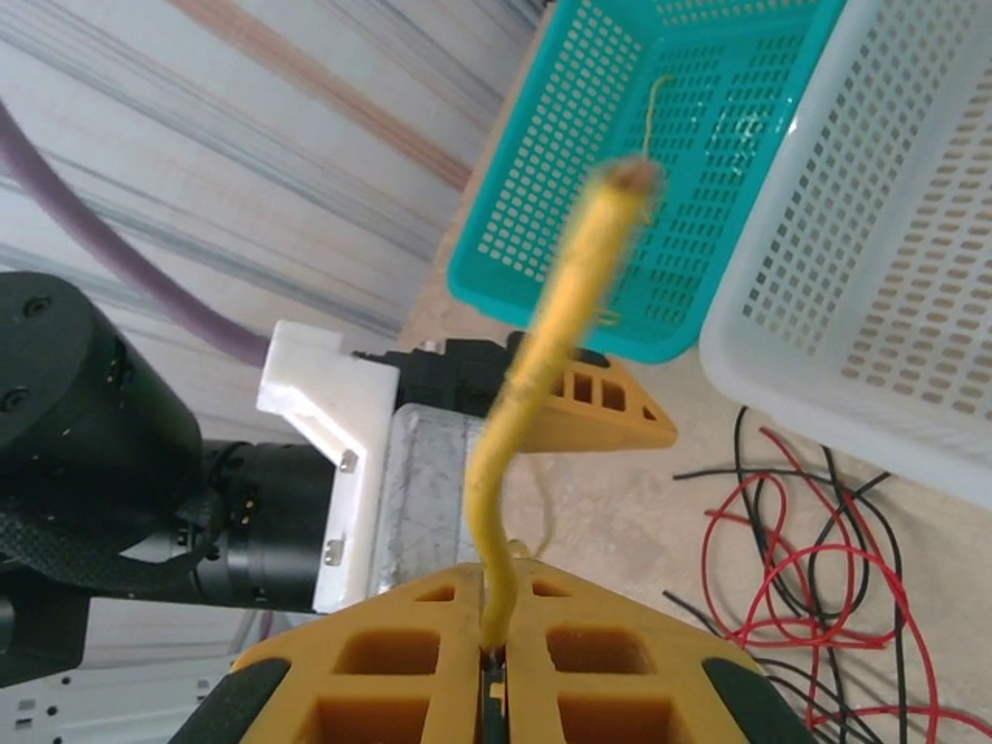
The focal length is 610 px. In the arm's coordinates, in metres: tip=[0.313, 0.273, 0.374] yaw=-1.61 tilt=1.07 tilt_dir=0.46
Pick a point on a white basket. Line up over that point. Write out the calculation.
White basket: pixel (848, 329)
Where the gripper would land: (914, 623)
Gap right in the image ≈ 0.001 m
Gap up in the image ≈ 0.179 m
Image right, in the arm's axes = (cos(yaw), sin(yaw)) = (cos(-1.61), sin(-1.61)) = (-0.039, -0.999)
Image up, in the arm's axes = (-sin(yaw), cos(yaw)) = (0.999, -0.039)
Move = gap right · image right + gap up · image up = 0.001 · (-0.039, -0.999) + 0.179 · (0.999, -0.039) = (0.179, -0.008) m
Target = tip + move = (0.313, 0.273) + (0.179, -0.008) = (0.492, 0.265) m
Distance to move = √(0.179² + (-0.008)²) = 0.179 m
Lined up before moving (within 0.02 m)? 0.179 ≥ 0.02, so no
